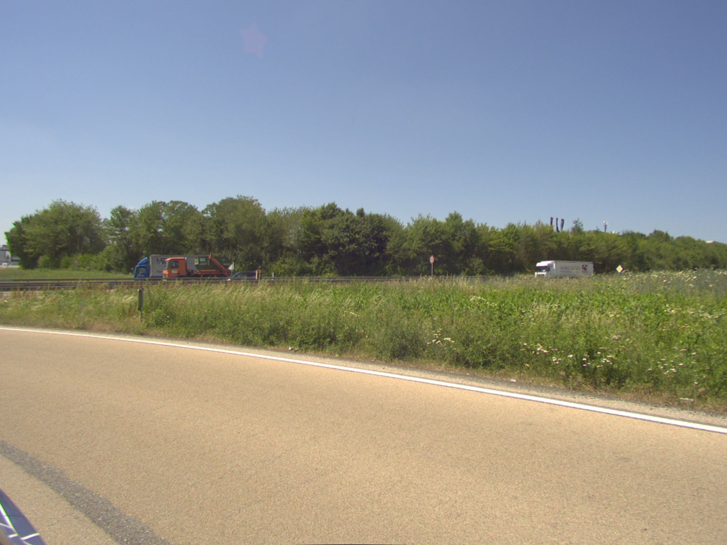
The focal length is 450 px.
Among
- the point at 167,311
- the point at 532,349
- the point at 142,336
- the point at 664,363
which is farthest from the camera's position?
the point at 167,311

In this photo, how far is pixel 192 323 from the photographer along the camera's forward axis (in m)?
9.69

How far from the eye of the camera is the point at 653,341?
5953 mm

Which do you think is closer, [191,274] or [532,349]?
[532,349]

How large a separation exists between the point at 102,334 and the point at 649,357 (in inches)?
412

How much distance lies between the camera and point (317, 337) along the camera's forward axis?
787 cm

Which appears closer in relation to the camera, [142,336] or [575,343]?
[575,343]

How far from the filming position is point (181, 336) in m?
9.60

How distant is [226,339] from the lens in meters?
8.92

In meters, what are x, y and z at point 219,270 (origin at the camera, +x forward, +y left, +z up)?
(47.79, 15.32, 0.19)

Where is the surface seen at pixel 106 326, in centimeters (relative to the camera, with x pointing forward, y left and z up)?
(1133, 652, -133)

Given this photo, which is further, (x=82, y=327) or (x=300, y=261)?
(x=300, y=261)

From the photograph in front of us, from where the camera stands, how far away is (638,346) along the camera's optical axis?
5.53 m

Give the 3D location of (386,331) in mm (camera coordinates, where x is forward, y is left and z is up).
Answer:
(8050, -411, -1011)

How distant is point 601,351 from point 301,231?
7522 centimetres

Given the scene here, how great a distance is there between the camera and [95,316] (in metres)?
12.6

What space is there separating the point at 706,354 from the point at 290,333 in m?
6.33

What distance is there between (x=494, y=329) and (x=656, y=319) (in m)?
2.70

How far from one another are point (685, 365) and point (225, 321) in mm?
8207

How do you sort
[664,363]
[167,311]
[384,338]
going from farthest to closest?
1. [167,311]
2. [384,338]
3. [664,363]

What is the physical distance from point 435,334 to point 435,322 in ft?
1.40

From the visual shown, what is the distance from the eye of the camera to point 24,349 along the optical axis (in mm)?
8499

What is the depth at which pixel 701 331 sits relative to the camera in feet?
20.9
